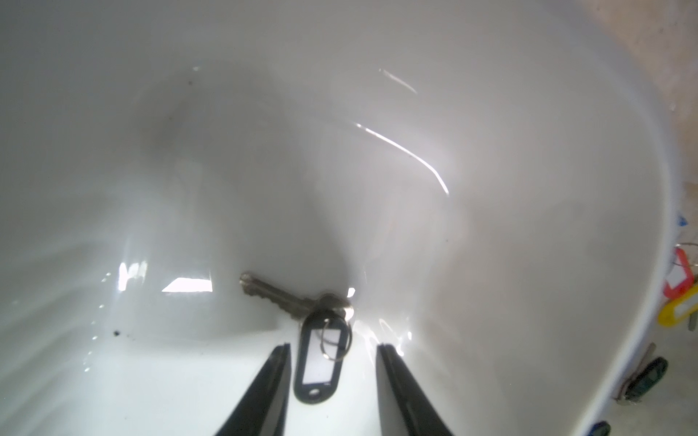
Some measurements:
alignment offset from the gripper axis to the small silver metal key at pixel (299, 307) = 1.9 centimeters left and 0.4 centimeters up
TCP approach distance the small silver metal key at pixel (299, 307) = 1.9 centimeters
